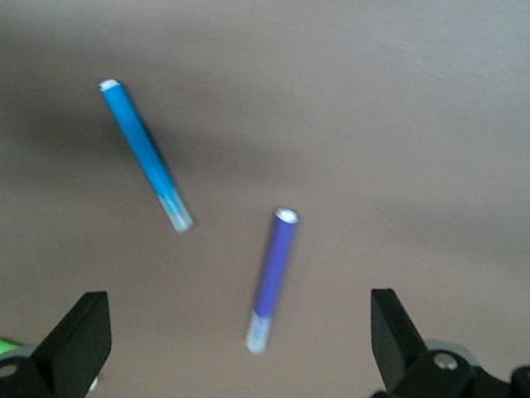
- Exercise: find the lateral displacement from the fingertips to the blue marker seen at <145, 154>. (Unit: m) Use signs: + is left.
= 0.08
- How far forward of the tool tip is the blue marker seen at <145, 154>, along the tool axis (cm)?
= 19
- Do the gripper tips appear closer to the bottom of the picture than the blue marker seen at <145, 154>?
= yes
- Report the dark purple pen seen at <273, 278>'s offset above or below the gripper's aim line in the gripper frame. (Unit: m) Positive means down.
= 0.08
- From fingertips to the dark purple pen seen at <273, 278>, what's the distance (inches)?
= 8
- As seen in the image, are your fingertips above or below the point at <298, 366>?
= above
